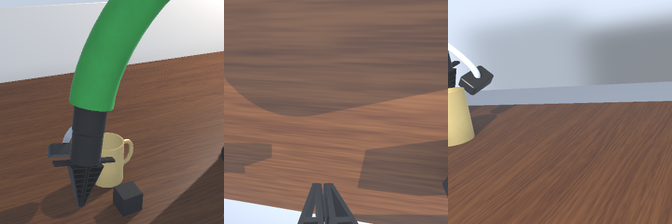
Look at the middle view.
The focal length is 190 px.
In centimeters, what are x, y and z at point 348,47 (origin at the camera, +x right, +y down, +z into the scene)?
(0.5, -2.8, 9.0)

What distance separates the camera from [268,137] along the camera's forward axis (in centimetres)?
12.7

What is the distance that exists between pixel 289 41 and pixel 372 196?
0.135 m

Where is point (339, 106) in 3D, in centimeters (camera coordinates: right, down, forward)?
(0.1, -0.3, 10.9)

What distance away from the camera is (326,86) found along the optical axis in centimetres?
10.2

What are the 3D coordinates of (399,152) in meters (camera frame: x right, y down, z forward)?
(0.039, 0.026, 0.127)

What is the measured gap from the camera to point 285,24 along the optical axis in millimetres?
85

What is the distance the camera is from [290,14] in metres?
0.083

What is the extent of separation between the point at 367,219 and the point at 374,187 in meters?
0.057

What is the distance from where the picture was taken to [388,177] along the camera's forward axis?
0.144m

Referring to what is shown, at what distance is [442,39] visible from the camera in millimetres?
88

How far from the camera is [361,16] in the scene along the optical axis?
8.3 centimetres

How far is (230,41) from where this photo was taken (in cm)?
8.9

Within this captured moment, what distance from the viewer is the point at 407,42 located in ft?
0.291
